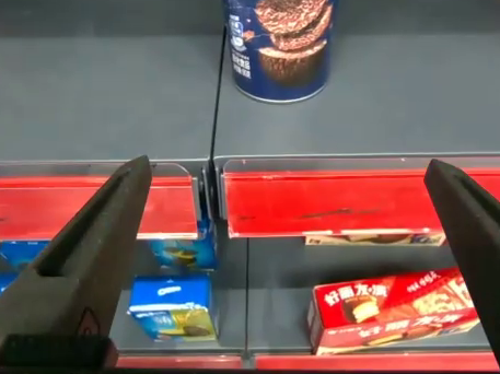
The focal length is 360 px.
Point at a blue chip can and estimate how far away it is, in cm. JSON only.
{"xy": [281, 33], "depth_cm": 21.0}
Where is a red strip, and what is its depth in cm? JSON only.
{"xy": [376, 197], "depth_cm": 21.1}
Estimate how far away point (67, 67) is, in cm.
27.3
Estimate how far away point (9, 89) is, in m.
0.255
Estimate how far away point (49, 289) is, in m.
0.071
